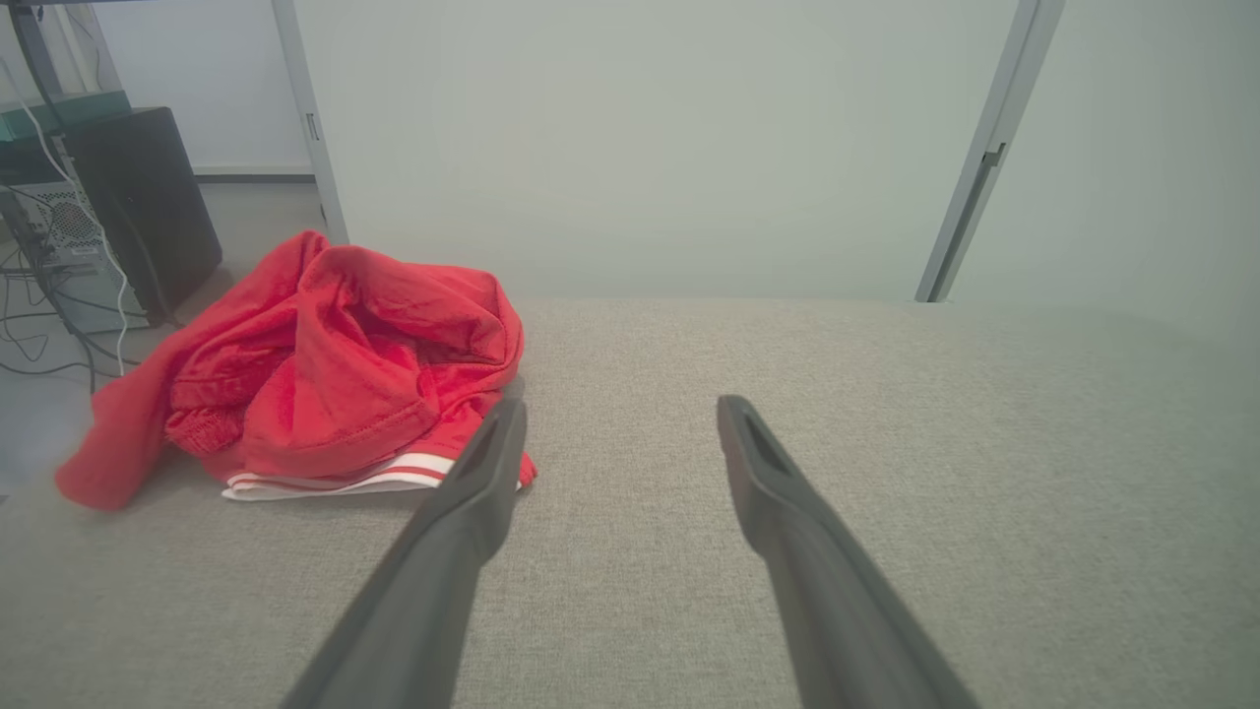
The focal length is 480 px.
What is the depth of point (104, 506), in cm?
23.7
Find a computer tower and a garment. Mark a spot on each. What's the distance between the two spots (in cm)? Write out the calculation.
Computer tower: at (120, 154), depth ~ 110.5 cm
Garment: at (330, 380), depth ~ 22.5 cm
Offset across the image ~ 122.9 cm
Depth offset = 110.5 - 22.5 = 88.0 cm
Total distance = sqrt(offset across the image**2 + depth offset**2) = sqrt(122.9**2 + 88.0**2) = 151.2 cm
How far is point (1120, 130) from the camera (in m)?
0.710
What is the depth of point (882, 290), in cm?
84.3
